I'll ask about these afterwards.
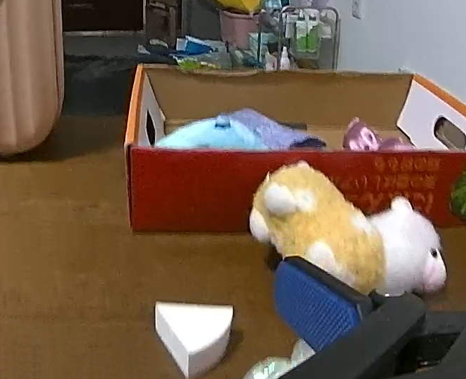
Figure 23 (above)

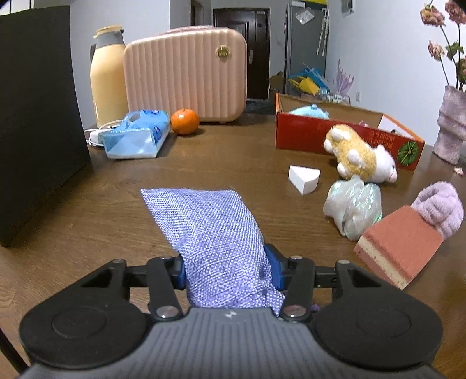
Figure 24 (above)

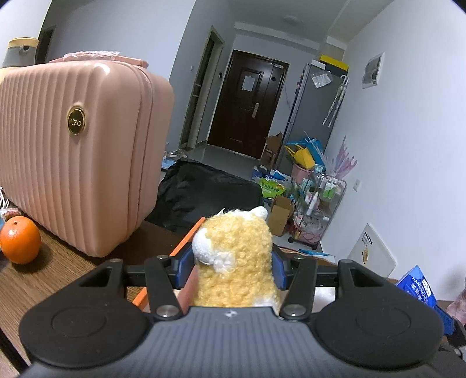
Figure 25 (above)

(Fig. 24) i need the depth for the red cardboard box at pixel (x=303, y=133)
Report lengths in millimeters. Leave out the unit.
361

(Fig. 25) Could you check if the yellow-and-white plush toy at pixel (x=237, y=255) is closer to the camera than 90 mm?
no

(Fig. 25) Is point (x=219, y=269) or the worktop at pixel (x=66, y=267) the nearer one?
point (x=219, y=269)

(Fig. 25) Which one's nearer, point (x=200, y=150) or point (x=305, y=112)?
point (x=305, y=112)

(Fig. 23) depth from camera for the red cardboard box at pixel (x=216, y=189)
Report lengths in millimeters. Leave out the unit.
376

